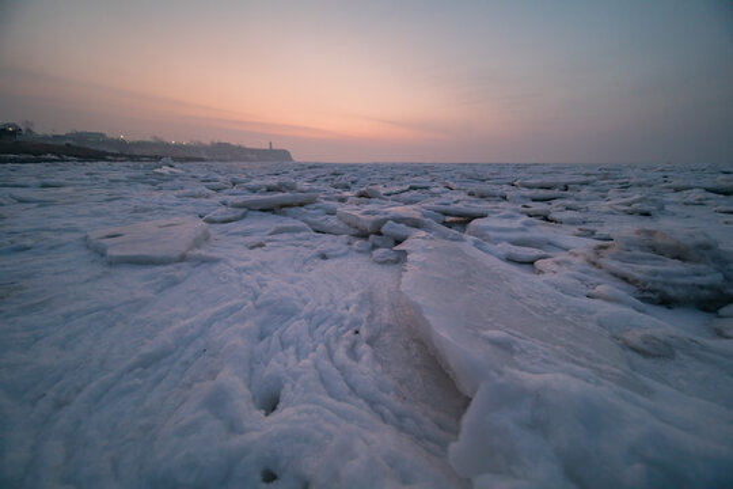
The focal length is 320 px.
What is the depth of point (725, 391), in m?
1.505
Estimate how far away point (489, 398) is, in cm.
133.5
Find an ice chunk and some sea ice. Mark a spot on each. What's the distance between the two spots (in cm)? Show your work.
Ice chunk: pixel (523, 234), depth ≈ 354.5 cm
Sea ice: pixel (149, 241), depth ≈ 277.3 cm
Difference across the image ≈ 360.7 cm
Depth difference = 354.5 − 277.3 = 77.2 cm
Distance = √(difference across the image² + depth difference²) = √(360.7² + 77.2²) = 368.9 cm
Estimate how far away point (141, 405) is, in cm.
150.1
